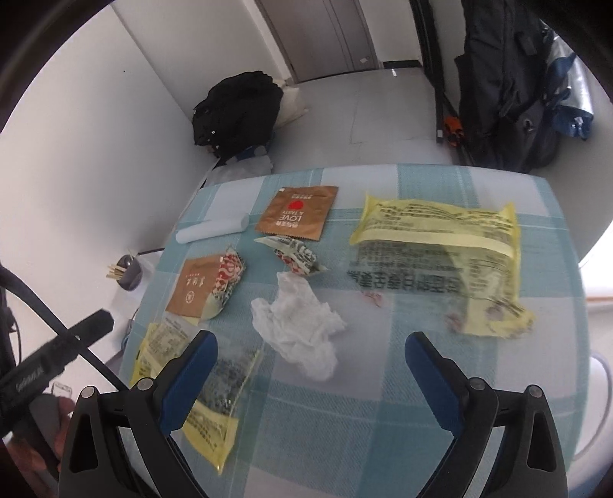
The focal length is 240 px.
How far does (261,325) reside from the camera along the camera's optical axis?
0.503ft

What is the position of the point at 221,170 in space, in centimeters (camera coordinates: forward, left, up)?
(96.8, 42.1, 44.2)

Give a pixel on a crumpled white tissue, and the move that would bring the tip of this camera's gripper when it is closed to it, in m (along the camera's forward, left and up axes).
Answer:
(299, 326), offset (0.020, 0.010, -0.002)

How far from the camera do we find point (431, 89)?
3.535ft

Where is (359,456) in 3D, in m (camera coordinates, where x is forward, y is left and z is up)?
(0.104, -0.028, -0.112)

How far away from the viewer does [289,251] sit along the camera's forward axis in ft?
0.588

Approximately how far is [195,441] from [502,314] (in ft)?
0.732

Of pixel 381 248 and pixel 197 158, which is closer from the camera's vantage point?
pixel 381 248

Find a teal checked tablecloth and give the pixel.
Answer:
(383, 402)

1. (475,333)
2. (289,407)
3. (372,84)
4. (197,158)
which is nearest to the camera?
(475,333)

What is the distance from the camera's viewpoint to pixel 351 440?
0.111m

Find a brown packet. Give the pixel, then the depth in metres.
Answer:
[299,213], 0.202 metres

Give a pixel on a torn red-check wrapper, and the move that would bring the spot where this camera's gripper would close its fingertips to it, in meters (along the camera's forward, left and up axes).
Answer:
(299, 255), offset (0.036, 0.010, 0.044)

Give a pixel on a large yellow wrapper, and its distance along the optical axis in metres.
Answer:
[441,249], 0.135 metres

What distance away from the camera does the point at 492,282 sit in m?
0.111

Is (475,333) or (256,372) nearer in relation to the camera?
(475,333)

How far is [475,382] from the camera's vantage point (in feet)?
0.204

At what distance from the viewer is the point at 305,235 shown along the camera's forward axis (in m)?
0.190

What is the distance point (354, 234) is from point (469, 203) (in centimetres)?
10.2

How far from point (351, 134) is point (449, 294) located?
1.095m

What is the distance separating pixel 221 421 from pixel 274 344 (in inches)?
2.58

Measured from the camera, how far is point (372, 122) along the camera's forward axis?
1.016 meters
